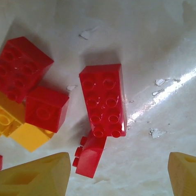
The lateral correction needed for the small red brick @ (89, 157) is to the left.
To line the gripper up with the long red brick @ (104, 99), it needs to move 1.2 cm to the left.
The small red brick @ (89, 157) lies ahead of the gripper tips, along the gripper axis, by 4.4 cm.
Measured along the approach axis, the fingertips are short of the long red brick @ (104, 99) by 5.1 cm.
